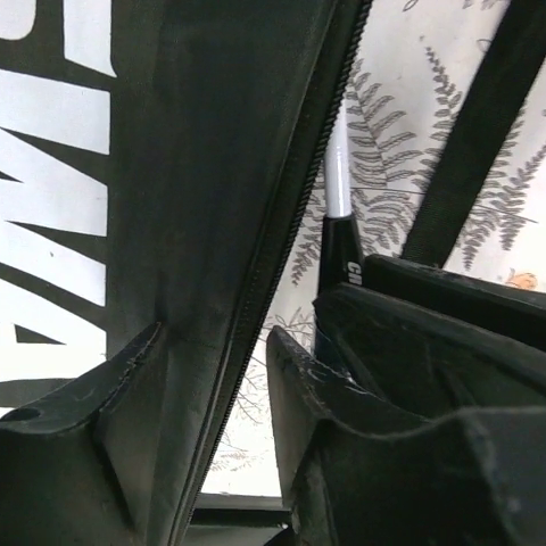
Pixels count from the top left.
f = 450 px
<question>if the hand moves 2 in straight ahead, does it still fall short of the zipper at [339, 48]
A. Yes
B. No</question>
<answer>B</answer>
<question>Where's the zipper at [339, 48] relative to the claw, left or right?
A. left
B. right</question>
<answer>B</answer>
